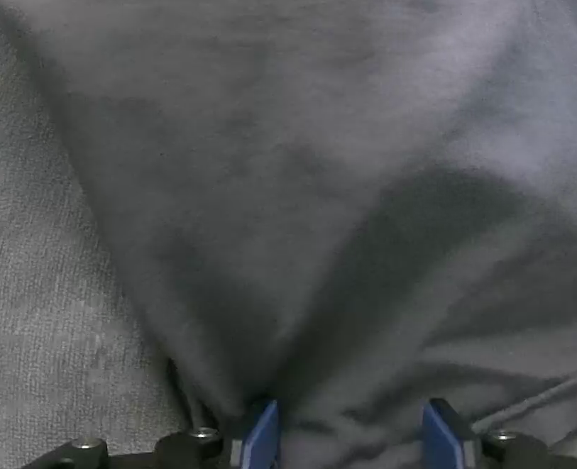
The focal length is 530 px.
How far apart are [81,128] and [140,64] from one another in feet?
0.069

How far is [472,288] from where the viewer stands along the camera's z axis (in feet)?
0.438

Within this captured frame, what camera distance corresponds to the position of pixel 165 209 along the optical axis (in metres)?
0.119

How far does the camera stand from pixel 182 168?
0.121 metres

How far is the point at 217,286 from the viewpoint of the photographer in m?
0.119

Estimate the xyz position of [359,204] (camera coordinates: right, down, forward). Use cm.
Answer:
(1.7, -0.7, 12.6)

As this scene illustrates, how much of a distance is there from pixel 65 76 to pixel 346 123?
71 millimetres

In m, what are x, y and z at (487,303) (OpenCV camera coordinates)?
(0.053, 0.018, 0.135)

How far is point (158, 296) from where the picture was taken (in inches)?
4.62

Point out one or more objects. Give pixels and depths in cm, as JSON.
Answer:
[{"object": "dark grey garment", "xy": [345, 99], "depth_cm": 13.3}]

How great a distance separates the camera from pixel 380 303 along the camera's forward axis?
0.426 ft

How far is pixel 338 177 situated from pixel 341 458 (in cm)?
6.8

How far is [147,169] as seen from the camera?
0.120m

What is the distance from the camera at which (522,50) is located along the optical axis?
0.159 metres

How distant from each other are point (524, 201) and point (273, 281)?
7.4 centimetres
